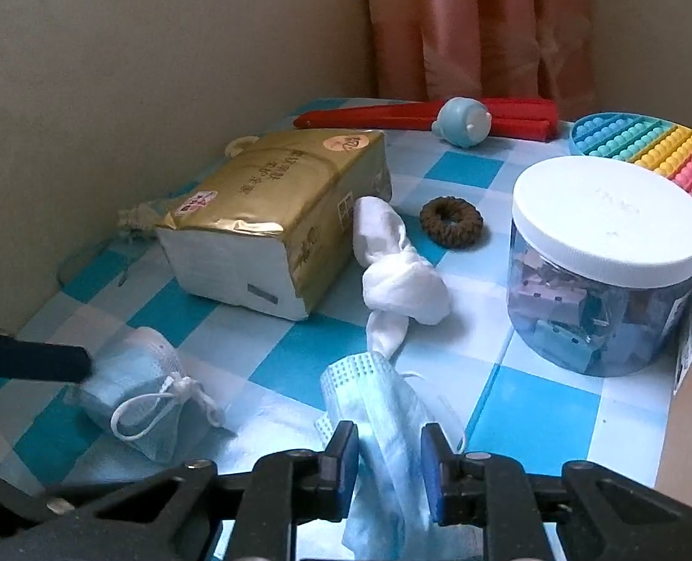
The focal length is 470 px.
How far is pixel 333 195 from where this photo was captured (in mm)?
254

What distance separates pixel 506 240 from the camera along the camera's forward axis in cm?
28.6

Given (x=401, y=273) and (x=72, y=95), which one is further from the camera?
(x=72, y=95)

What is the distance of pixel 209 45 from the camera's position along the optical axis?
40.5 cm

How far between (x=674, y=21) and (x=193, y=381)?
3.653ft

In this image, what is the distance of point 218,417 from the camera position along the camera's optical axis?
20.6 centimetres

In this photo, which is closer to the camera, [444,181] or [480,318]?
[480,318]

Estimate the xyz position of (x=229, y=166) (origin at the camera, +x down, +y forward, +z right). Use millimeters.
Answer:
(-74, 291, -75)

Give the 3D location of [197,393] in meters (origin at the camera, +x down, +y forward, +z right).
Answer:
(0.048, 0.196, -0.066)

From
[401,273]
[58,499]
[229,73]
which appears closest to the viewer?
[58,499]

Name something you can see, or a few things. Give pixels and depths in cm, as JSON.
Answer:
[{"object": "gold-wrapped tissue pack", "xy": [280, 215], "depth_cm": 23.1}, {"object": "blue-and-white checked tablecloth", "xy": [506, 430], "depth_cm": 18.3}, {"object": "crumpled light-blue surgical mask", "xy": [384, 397], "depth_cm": 14.2}, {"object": "white lid", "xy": [607, 266], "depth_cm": 16.1}, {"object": "knotted white cloth", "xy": [399, 278], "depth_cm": 22.0}]

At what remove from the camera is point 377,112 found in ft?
1.52

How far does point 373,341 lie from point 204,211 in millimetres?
115

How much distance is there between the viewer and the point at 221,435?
0.669 feet

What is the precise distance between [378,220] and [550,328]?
10.8 cm

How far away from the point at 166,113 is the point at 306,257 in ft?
0.83

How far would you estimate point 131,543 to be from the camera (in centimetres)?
6.1

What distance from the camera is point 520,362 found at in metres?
0.21
